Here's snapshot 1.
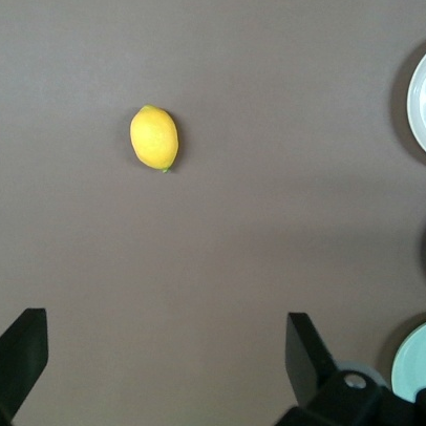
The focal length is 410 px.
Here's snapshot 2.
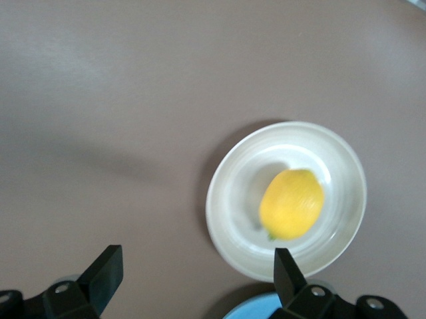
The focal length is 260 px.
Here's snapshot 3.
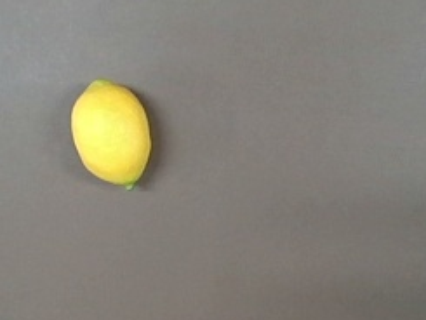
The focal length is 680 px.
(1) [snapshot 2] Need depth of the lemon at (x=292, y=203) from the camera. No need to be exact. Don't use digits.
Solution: Two hundred sixty-seven millimetres.
